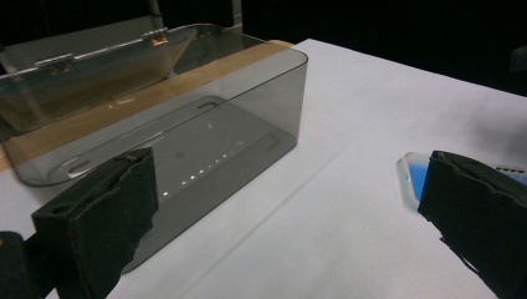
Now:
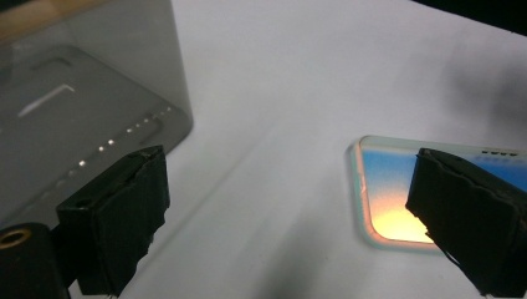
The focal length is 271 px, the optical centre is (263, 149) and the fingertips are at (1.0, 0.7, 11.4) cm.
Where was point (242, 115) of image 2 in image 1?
[327, 139]
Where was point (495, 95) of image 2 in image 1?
[510, 138]
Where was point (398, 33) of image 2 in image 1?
[435, 96]
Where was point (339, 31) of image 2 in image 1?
[392, 94]
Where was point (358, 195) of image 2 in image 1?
[405, 184]
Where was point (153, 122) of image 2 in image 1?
[273, 138]
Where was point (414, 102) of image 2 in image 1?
[446, 139]
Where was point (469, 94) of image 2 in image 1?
[488, 136]
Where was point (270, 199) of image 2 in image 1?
[347, 184]
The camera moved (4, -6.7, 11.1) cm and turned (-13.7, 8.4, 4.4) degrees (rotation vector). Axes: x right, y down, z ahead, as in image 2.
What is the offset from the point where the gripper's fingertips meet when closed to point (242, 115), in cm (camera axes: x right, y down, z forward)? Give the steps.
Match in image 1: (327, 139)
Lens distortion: small
Corrected for the turn = (327, 139) rotated by (13.7, -8.4, -4.4) degrees = (284, 70)
Parallax in y = 70 - 115 = -45 px
Pixels from centre = 70 - 149 = -79 px
Depth = (focal length * move down - pixels from centre * move ahead) / parallax = (271 * (-6.7) - (-79) * 11.1) / (-45) = (-1815.7 - (-876.9)) / (-45) = -938.8 / (-45) = 20.9 cm
Right of the camera = (x - centre x) * depth / focal length = (242 - 263) * 20.9 / 271 = -1.6 cm
Down from the camera = (y - centre y) * depth / focal length = (115 - 149) * 20.9 / 271 = -2.6 cm
From the fingertips = (right, down, depth) - fingertips = (-1.6, -2.6, 20.9) - (1.0, 0.7, 11.4) = (-2.6, -3.3, 9.5) cm
Between the fingers? no
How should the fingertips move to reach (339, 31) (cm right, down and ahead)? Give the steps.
Match in image 1: (392, 94)
Lens distortion: small
Corrected for the turn = (392, 94) rotated by (13.7, -8.4, -4.4) degrees = (347, 18)
Parallax in y = 18 - 31 = -13 px
Pixels from centre = 18 - 149 = -131 px
Depth = (focal length * move down - pixels from centre * move ahead) / parallax = (271 * (-6.7) - (-131) * 11.1) / (-13) = (-1815.7 - (-1454.1)) / (-13) = -361.6 / (-13) = 27.8 cm
Right of the camera = (x - centre x) * depth / focal length = (339 - 263) * 27.8 / 271 = 7.8 cm
Down from the camera = (y - centre y) * depth / focal length = (31 - 149) * 27.8 / 271 = -12.1 cm
From the fingertips = (right, down, depth) - fingertips = (7.8, -12.1, 27.8) - (1.0, 0.7, 11.4) = (6.8, -12.8, 16.4) cm
Between the fingers? no
